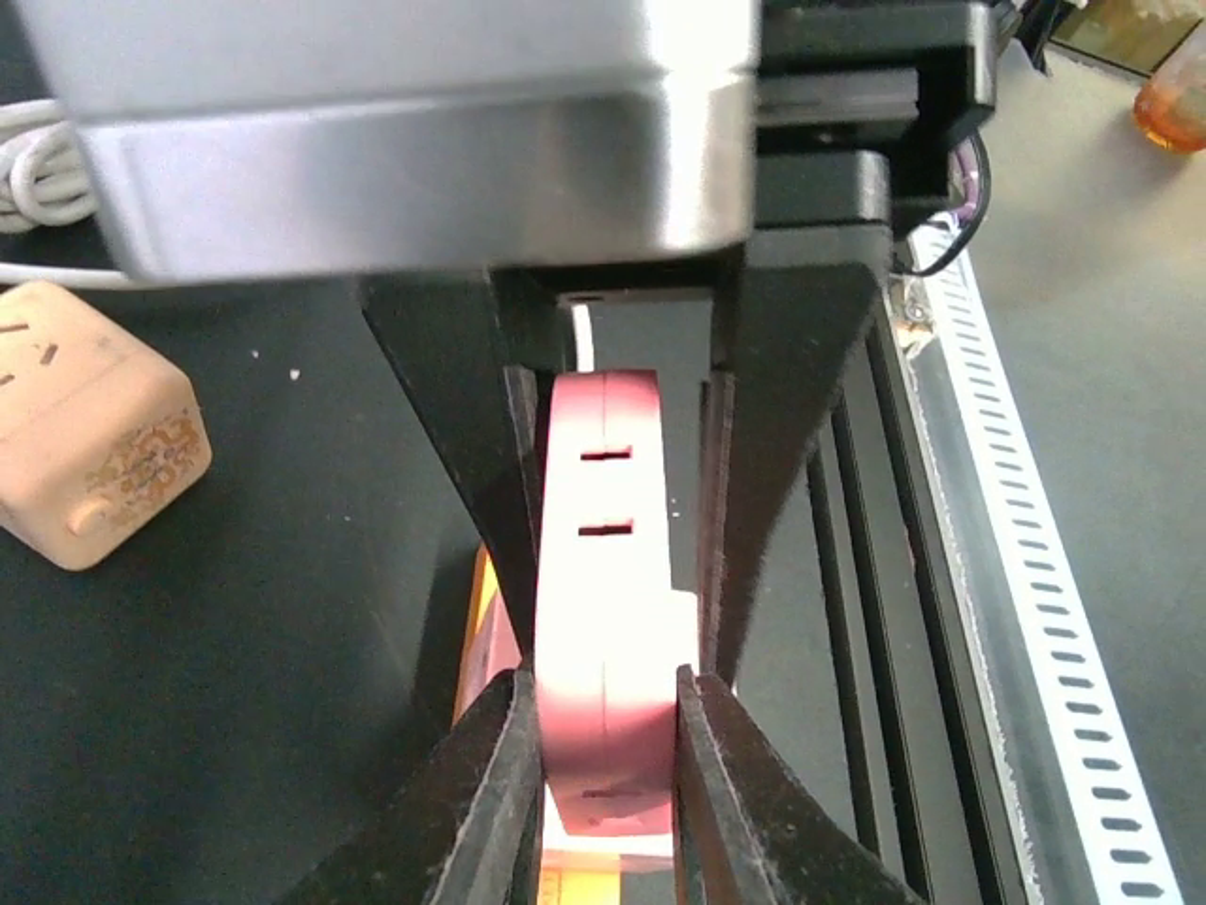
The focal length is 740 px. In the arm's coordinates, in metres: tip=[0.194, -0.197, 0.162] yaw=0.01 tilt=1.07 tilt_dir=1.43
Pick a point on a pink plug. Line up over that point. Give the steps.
Pink plug: at (603, 604)
Going straight down, the gripper lands at: (610, 713)
Error right in the picture: about -0.005 m
Error up in the picture: about 0.008 m
Picture right, in the arm's axes = (cos(yaw), sin(yaw)) = (cos(0.01), sin(0.01)) = (1.000, 0.010)
Picture up, in the arm's axes = (-sin(yaw), cos(yaw)) = (-0.010, 1.000)
Move = error right * picture right + error up * picture up = -0.005 * (1.000, 0.010) + 0.008 * (-0.010, 1.000) = (-0.005, 0.008) m
Goal = tip + move = (0.194, -0.197) + (-0.005, 0.008) = (0.189, -0.189) m
Distance to move = sqrt((-0.005)^2 + 0.008^2) = 0.009 m
Lined up to begin with (within 0.02 m)? 0.009 < 0.02, so yes
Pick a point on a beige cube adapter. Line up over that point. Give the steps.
Beige cube adapter: at (85, 455)
Going straight down, the gripper lands at: (610, 713)
Error right in the picture: about -0.123 m
Error up in the picture: about 0.086 m
Picture right, in the arm's axes = (cos(yaw), sin(yaw)) = (cos(0.01), sin(0.01)) = (1.000, 0.010)
Picture up, in the arm's axes = (-sin(yaw), cos(yaw)) = (-0.010, 1.000)
Move = error right * picture right + error up * picture up = -0.123 * (1.000, 0.010) + 0.086 * (-0.010, 1.000) = (-0.124, 0.085) m
Goal = tip + move = (0.194, -0.197) + (-0.124, 0.085) = (0.070, -0.112) m
Distance to move = sqrt((-0.124)^2 + 0.085^2) = 0.150 m
Lined up to begin with (within 0.02 m)? 0.150 >= 0.02, so no
